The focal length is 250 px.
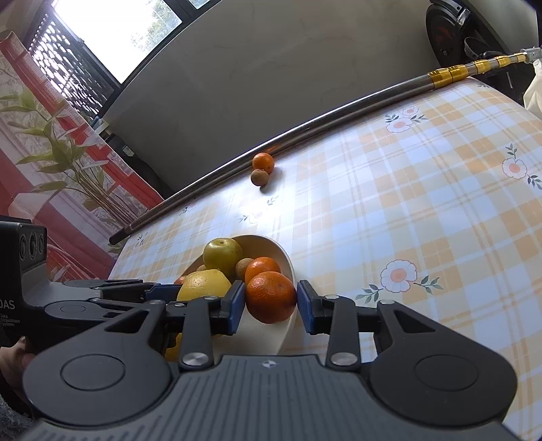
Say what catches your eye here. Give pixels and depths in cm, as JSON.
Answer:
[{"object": "small orange mandarin", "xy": [270, 297], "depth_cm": 12.4}]

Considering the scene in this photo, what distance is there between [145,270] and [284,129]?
1222 mm

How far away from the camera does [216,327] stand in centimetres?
9.2

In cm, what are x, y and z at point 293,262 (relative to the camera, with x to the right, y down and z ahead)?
(2.6, 4.0, 25.9)

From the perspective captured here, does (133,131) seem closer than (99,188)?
No

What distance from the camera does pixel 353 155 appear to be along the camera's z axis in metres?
0.315

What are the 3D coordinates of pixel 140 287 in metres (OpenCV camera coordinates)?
(-0.120, 0.060, 0.210)

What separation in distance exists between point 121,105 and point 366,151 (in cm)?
170.0

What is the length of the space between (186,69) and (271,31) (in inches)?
20.72

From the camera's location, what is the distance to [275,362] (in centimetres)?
5.6

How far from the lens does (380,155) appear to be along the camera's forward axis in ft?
0.931

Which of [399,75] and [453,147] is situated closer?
[453,147]

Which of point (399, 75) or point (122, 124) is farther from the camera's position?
point (122, 124)

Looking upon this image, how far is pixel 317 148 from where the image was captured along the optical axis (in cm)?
38.2

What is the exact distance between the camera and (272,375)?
0.166 feet

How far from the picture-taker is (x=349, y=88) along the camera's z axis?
119.3 centimetres

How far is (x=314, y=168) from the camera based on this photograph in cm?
35.0

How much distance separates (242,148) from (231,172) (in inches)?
44.93
